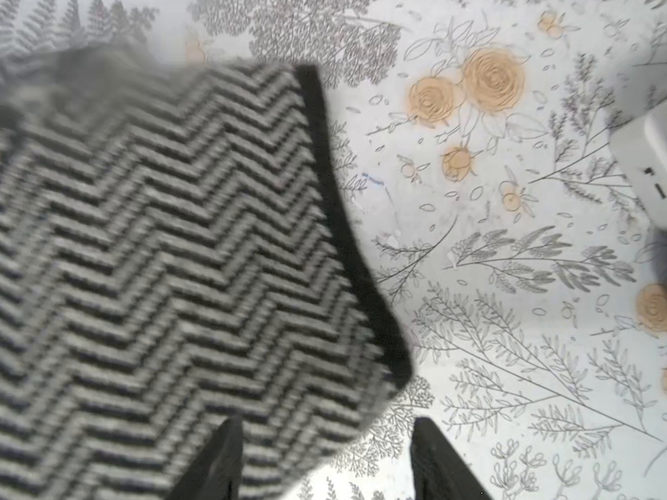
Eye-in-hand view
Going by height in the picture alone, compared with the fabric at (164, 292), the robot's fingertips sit lower.
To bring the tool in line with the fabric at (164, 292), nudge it left.
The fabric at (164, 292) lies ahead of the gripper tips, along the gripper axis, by 9.3 cm.
